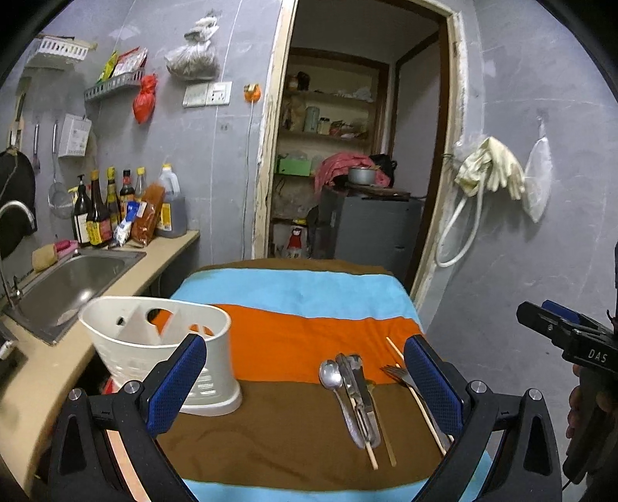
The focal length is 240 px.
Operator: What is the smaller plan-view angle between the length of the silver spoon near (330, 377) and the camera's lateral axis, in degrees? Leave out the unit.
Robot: 68
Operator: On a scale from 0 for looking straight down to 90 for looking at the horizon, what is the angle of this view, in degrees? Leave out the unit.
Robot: 68
